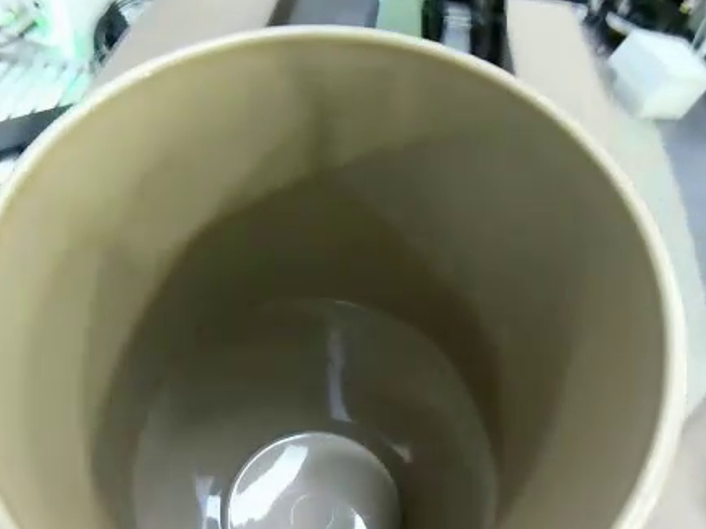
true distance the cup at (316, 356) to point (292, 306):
0.6 in
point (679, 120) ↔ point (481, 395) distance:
114.6 in
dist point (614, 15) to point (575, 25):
90.5 in
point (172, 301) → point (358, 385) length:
2.1 in
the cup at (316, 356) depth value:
5.8 in
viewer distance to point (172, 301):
4.8 in
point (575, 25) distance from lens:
32.2 in
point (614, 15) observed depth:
104.7 in
